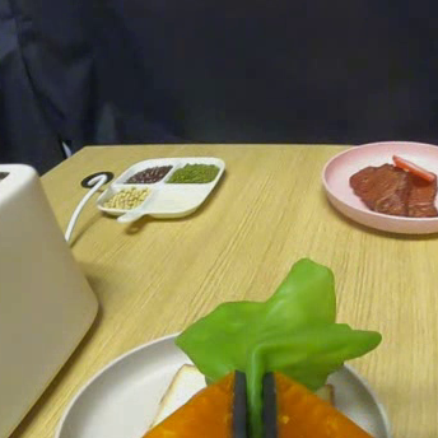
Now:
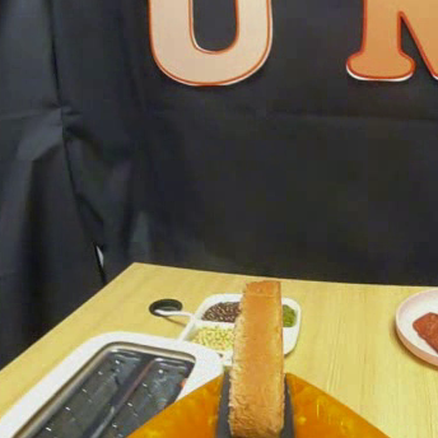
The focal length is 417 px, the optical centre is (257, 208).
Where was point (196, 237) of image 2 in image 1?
[154, 122]
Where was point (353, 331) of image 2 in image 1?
[280, 189]
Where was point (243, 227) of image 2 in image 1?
[195, 104]
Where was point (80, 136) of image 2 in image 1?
[35, 40]
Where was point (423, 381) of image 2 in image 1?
[345, 243]
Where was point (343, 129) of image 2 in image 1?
out of view
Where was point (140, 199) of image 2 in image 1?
[103, 91]
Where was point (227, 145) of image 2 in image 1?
[167, 24]
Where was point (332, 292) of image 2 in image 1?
[272, 152]
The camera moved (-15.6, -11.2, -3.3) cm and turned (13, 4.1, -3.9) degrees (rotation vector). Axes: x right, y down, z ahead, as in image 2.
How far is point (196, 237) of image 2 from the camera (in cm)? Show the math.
In image 1: (154, 122)
Lens distortion: too large to triangulate
Depth by eye ≈ 98.2 cm
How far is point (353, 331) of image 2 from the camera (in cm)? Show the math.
In image 1: (280, 189)
Lens distortion: too large to triangulate
Depth by eye ≈ 59.1 cm
